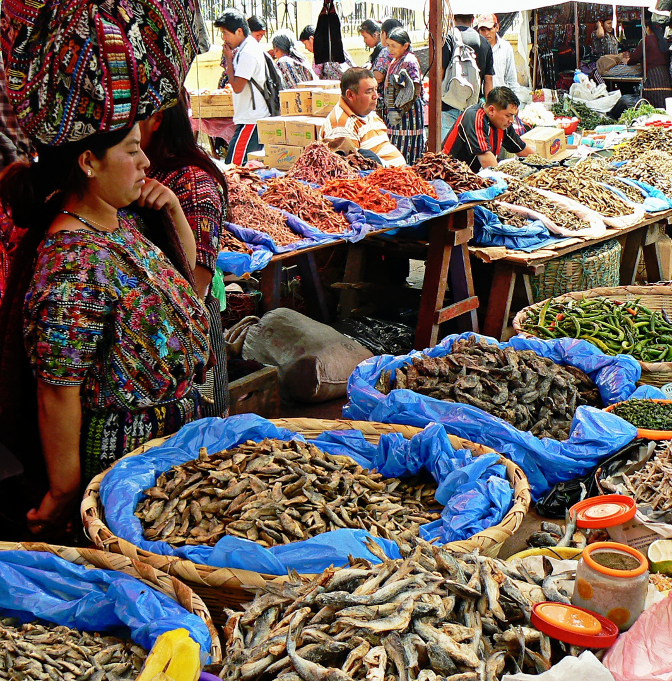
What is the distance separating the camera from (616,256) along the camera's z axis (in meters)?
5.91

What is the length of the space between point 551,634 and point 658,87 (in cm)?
1420

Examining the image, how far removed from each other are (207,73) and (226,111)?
3.74 metres

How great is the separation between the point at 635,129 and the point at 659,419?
27.4ft

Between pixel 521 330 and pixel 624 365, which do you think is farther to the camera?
pixel 521 330

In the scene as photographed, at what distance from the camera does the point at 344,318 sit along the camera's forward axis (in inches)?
224

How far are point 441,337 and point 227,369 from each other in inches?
86.9

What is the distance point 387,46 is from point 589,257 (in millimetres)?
5126

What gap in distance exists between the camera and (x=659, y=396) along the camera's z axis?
3316 millimetres

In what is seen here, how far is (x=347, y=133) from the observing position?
622cm

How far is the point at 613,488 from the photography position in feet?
8.59

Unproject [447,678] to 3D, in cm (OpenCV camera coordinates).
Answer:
(22, 67, 151)

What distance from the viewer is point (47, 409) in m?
2.29

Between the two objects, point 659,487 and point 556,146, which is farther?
point 556,146

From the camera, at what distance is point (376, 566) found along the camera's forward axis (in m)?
1.80

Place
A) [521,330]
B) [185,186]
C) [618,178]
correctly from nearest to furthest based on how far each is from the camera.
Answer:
[185,186] → [521,330] → [618,178]

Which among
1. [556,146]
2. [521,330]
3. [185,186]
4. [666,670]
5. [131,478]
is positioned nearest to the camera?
[666,670]

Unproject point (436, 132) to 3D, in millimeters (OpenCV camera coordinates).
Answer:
(809, -1683, 6129)

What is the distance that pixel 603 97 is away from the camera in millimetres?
13844

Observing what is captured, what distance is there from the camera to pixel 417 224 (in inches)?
193

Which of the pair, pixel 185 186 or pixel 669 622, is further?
pixel 185 186

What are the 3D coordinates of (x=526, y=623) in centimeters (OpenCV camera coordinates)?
(43, 65, 173)

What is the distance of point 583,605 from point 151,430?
1.48m
